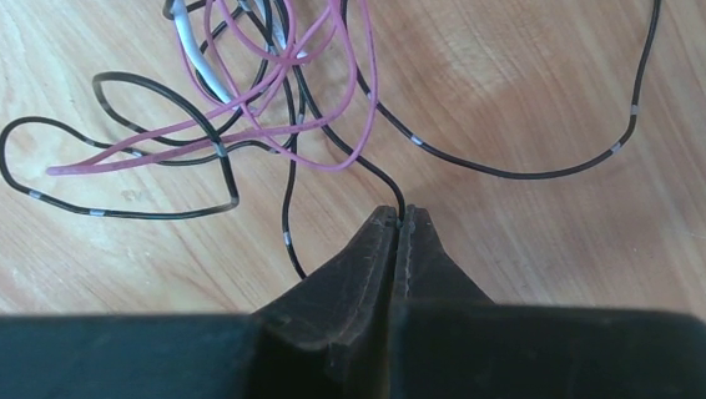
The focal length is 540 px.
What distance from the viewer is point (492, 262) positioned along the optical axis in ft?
0.525

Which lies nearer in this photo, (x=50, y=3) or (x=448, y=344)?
(x=448, y=344)

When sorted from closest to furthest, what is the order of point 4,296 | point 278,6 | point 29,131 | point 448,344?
point 448,344, point 278,6, point 29,131, point 4,296

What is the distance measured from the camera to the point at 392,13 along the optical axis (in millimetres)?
131

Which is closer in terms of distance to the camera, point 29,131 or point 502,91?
point 502,91

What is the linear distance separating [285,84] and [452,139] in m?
0.047

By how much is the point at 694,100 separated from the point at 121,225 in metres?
0.168

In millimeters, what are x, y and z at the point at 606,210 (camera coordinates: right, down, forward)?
(72, 3, 146)

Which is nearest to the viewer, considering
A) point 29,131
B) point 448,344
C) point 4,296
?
point 448,344

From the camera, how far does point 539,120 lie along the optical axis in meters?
0.137

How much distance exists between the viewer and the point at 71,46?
149 mm

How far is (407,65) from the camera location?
0.136m

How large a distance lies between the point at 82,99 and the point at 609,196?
0.150 m

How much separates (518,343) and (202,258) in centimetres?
15.4

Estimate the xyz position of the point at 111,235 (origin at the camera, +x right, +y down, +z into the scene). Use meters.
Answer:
(-0.074, 0.010, 0.176)

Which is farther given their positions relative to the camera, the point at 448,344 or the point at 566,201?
the point at 566,201

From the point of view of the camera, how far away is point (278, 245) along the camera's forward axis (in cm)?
16.9

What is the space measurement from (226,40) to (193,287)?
82 millimetres

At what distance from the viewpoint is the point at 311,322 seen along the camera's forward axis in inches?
2.95

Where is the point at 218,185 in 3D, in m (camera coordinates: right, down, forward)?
(-0.039, -0.005, 0.162)

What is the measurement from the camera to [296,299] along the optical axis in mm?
87

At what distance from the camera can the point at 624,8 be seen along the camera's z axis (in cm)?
12.1

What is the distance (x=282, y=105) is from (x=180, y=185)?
0.041 m
